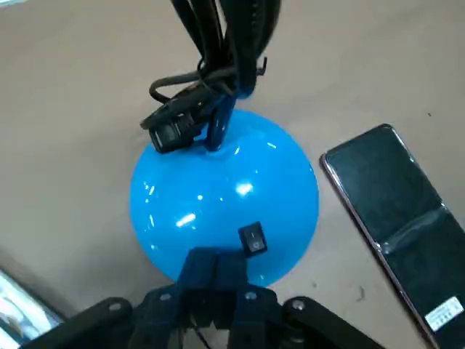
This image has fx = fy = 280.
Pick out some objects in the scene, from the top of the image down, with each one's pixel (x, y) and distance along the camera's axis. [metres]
blue desk lamp: [212, 174]; 0.206 m
black smartphone: [419, 243]; 0.216 m

